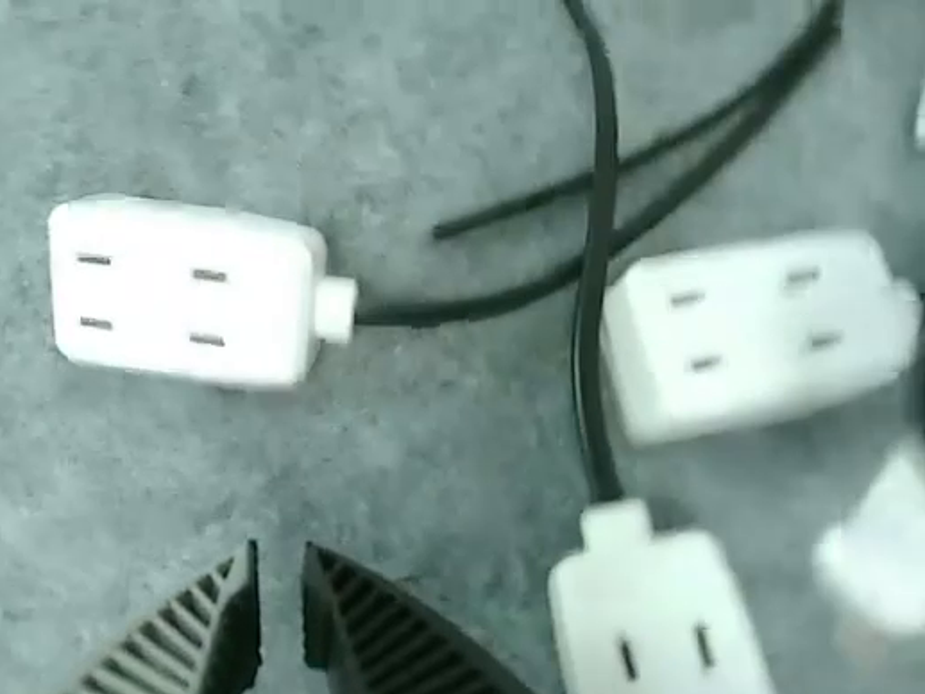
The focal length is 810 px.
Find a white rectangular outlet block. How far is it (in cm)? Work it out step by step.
Location: (185, 292)
Edge pixels: (50, 273), (351, 314)
Size in pixels = √((351 − 50)² + (314 − 273)²) = 304 px
Real size ≈ 5.7 cm
Depth = focal length × real size ÷ size in pixels = 810 × 5.7 ÷ 304 = 15.2 cm
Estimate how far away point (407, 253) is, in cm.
17.3
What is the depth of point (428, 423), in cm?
16.3
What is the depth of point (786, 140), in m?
0.17
